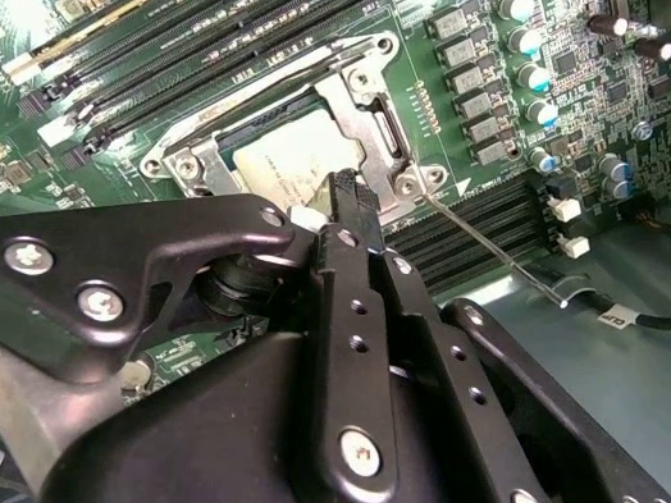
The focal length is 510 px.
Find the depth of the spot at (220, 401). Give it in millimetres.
73 millimetres
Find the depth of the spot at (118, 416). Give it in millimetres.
66 millimetres
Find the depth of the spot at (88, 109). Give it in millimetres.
164 millimetres
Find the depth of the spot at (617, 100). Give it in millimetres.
197 millimetres
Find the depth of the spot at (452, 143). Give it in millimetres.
197 millimetres
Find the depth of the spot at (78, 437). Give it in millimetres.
64 millimetres
